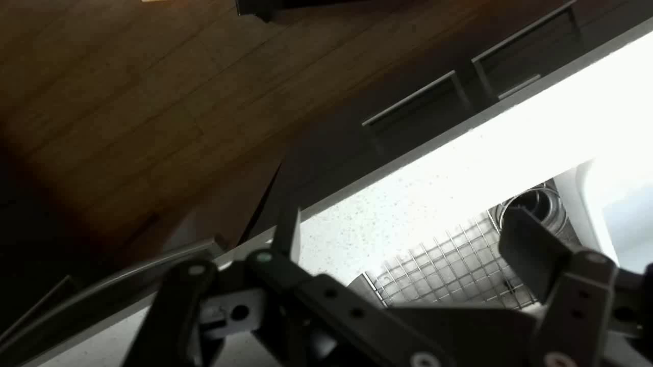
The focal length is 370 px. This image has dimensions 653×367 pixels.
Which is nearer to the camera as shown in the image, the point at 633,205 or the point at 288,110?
the point at 633,205

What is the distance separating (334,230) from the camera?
0.445m

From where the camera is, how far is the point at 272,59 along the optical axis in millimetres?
1278

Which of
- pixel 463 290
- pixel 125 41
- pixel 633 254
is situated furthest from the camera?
pixel 125 41

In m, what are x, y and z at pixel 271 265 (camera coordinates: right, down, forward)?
(-0.018, 0.025, 0.113)

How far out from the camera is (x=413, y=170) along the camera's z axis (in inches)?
16.42

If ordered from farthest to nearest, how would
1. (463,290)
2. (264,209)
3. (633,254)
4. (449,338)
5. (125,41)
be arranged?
(125,41)
(463,290)
(633,254)
(264,209)
(449,338)

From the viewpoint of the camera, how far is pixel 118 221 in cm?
152.2

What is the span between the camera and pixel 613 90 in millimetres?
387

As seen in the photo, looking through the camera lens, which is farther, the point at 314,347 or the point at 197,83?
the point at 197,83

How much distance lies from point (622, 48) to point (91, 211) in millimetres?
1715

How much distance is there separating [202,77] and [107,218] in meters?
0.720

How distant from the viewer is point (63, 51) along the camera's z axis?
4.246 feet

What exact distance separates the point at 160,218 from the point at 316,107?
72.2 cm

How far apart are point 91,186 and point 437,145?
1.504 meters

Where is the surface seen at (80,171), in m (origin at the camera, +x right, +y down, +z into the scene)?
(-0.968, -0.051, 1.456)

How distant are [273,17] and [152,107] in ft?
1.791

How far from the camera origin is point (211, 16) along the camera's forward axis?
1234 mm

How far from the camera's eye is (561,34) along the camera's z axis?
1.676 ft

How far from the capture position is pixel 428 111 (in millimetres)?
548

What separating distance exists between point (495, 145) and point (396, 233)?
14.8 centimetres

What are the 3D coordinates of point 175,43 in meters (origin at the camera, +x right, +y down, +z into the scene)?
(-0.524, -0.479, 1.270)
